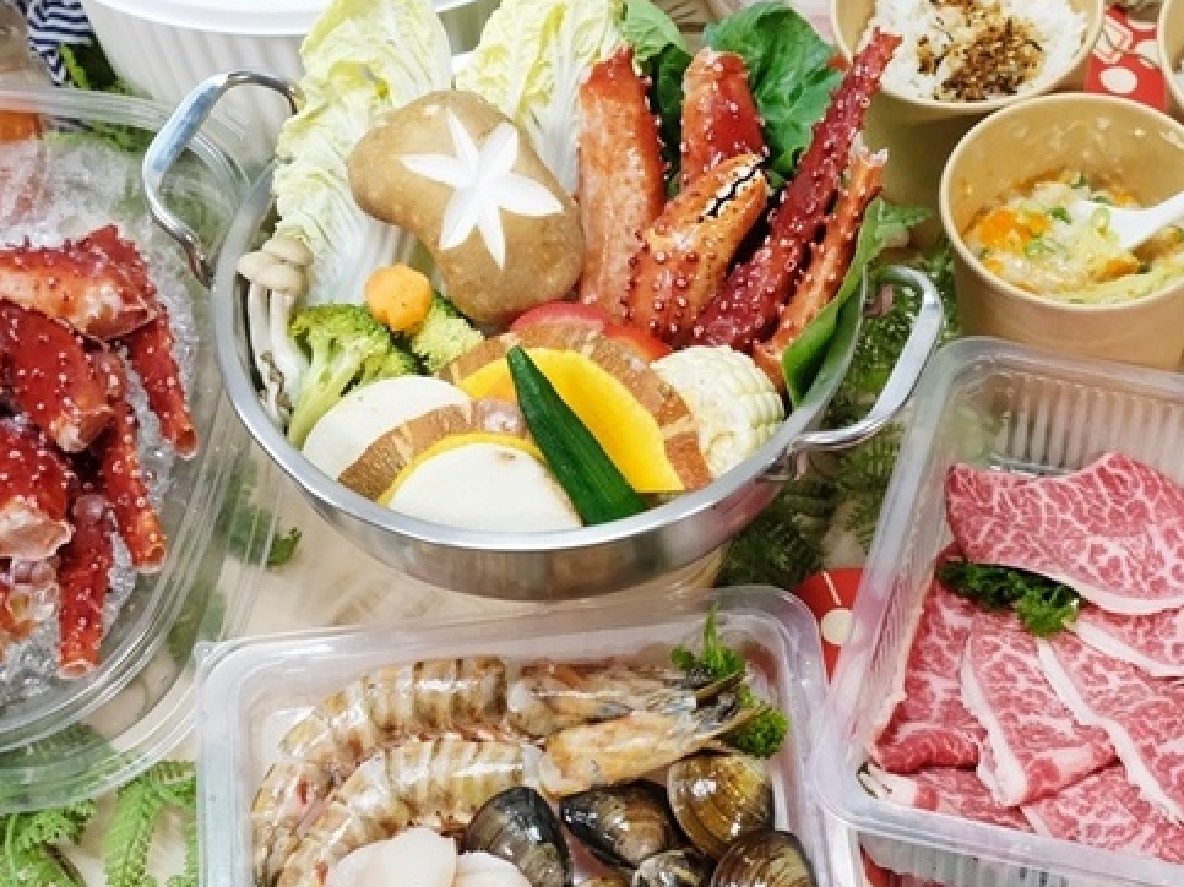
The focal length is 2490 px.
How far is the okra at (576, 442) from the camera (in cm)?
77.2
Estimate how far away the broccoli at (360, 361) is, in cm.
79.2
